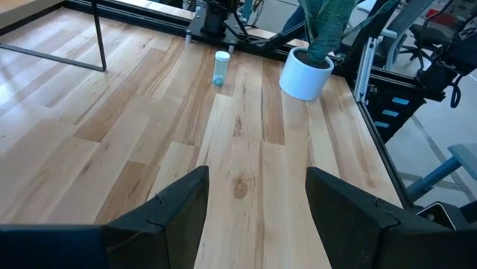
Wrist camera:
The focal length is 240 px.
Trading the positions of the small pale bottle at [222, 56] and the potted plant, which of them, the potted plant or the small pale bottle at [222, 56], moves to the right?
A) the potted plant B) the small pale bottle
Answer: B) the small pale bottle
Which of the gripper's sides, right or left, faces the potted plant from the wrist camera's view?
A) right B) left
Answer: A) right
